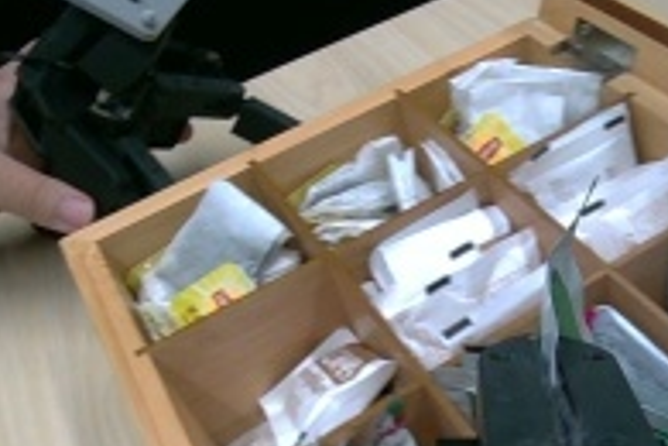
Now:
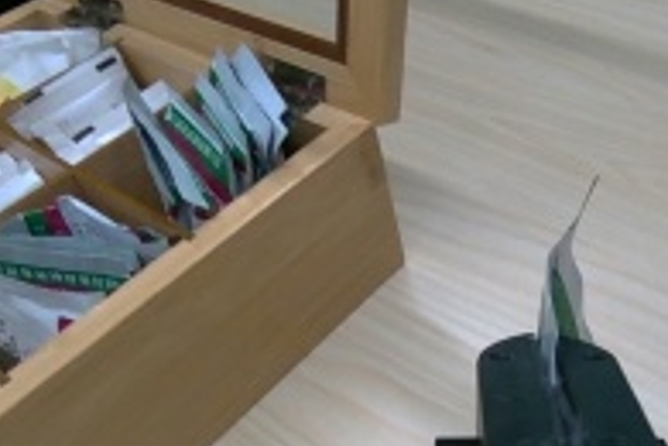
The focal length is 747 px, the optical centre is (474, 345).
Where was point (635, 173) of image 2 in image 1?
out of view
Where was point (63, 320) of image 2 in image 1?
out of view
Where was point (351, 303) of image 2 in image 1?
out of view
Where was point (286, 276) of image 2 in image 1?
out of view
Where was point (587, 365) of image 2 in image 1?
on the gripper
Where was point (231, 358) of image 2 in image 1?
out of view
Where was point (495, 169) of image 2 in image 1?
out of view
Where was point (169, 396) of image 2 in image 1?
out of view
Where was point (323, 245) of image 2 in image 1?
out of view
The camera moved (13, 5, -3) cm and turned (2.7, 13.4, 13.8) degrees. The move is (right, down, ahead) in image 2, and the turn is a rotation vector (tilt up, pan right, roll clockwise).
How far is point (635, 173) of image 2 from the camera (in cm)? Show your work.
In image 1: out of view, so can't triangulate
Depth ~ 36.3 cm
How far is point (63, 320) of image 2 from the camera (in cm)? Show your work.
In image 1: out of view, so can't triangulate
Depth ~ 23.5 cm
